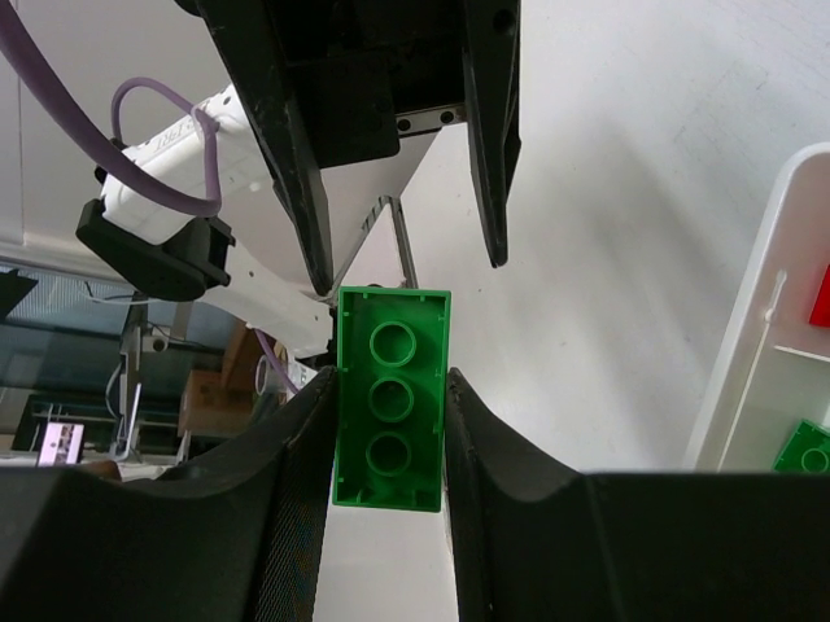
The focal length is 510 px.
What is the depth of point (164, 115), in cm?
73.7
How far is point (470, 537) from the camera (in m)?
0.09
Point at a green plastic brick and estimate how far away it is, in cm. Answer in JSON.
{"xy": [393, 331], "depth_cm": 14.5}
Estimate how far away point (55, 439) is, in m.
2.71
